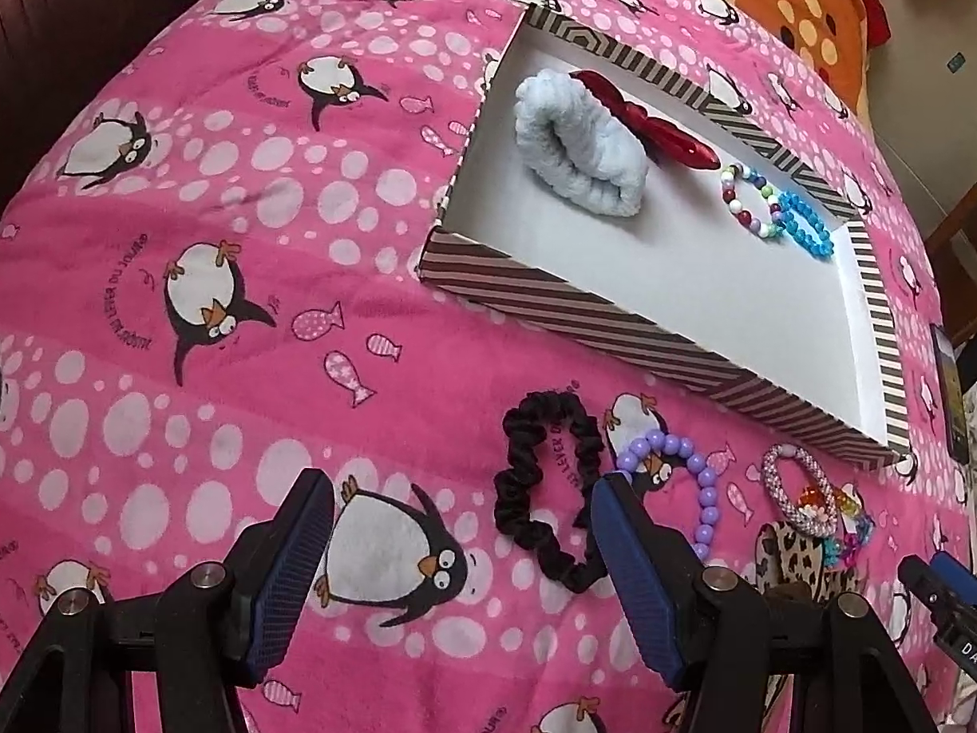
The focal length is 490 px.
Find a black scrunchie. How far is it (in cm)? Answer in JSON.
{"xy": [527, 423], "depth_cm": 18.2}
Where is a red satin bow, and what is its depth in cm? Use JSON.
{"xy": [686, 149], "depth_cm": 24.1}
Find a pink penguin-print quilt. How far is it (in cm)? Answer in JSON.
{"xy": [194, 312], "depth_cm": 17.1}
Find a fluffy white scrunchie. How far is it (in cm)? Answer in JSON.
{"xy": [571, 139], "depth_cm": 21.5}
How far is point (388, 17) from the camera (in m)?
0.264
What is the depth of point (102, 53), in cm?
27.4
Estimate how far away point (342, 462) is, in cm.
16.8
